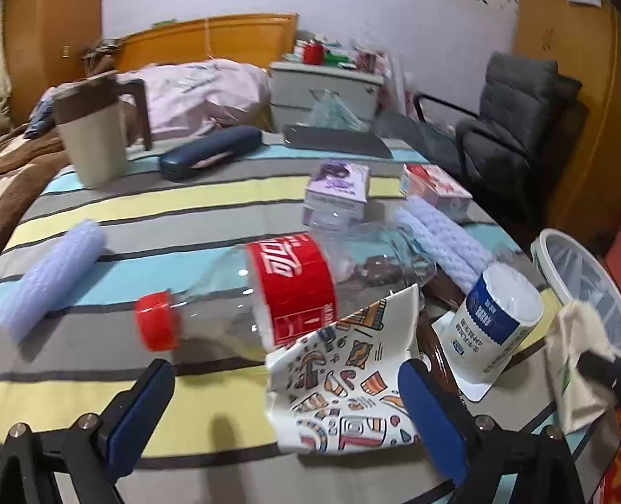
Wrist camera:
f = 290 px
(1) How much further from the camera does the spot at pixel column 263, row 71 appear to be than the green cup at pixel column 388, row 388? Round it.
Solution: There isn't a green cup in this view.
(2) Is there a bottle in this image? Write 1 for yes and 0 for no.
Solution: 1
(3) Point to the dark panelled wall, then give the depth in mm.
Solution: I can't spot any dark panelled wall.
